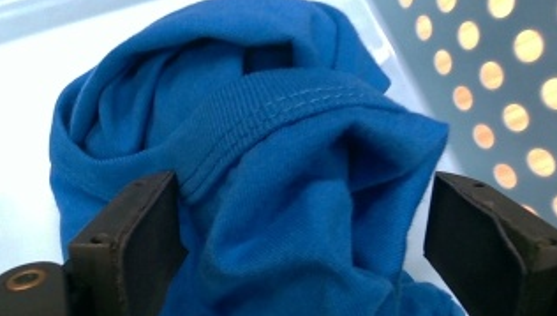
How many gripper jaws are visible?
There are two gripper jaws in view.
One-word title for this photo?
Fabric
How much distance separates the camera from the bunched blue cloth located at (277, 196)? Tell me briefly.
2.6 inches, roughly.
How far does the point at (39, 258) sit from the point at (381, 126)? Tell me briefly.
Best guess: 5.0 inches.
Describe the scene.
A crumpled blue cloth with a stitched, ribbed band lies on a pale surface between two dark gripper jaws. At the upper right is a grey panel with rows of round holes showing a light tan colour.
